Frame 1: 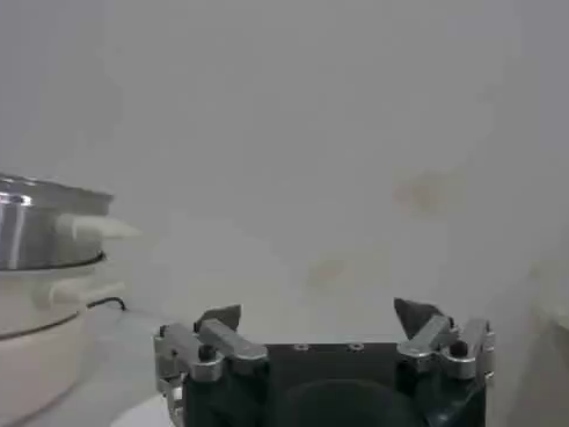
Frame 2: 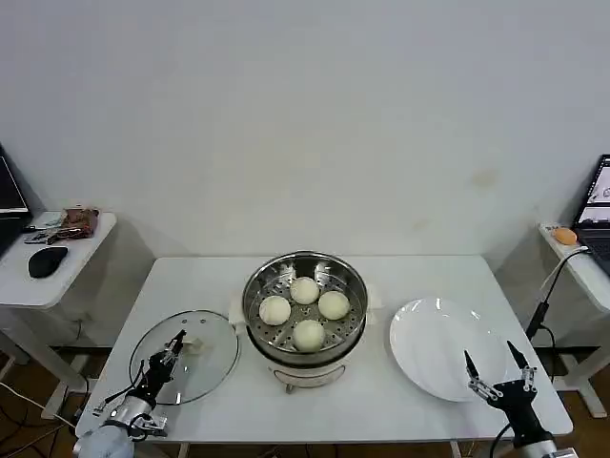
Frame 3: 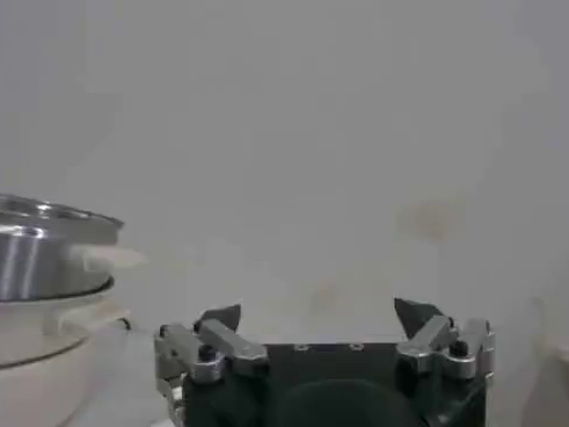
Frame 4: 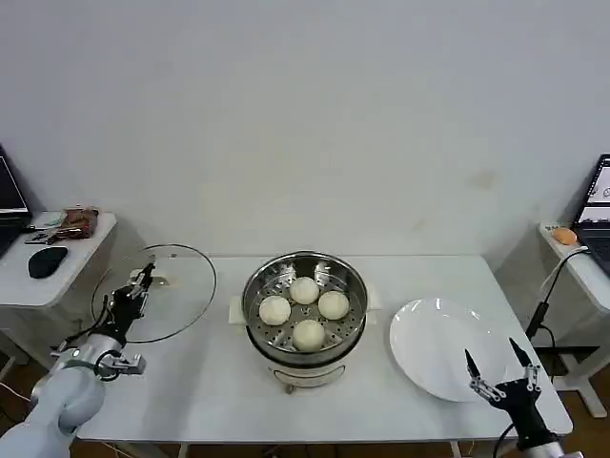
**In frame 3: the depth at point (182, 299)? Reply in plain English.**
Somewhere near 737 mm.

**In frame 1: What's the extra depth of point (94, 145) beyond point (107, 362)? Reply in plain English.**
It's 265 mm farther away.

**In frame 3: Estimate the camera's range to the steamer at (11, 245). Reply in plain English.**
I'd say 319 mm.

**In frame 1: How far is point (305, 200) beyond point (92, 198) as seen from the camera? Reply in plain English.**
310 mm, approximately.

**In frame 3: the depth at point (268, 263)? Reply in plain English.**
Depth: 718 mm.

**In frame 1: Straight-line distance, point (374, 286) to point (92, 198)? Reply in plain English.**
I get 479 mm.

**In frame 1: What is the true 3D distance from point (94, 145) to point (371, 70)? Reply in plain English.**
About 559 mm apart.

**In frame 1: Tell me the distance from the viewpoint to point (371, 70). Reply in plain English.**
Roughly 687 mm.

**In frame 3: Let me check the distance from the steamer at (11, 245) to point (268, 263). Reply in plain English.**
They're about 450 mm apart.

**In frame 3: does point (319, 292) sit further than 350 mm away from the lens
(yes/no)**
Yes

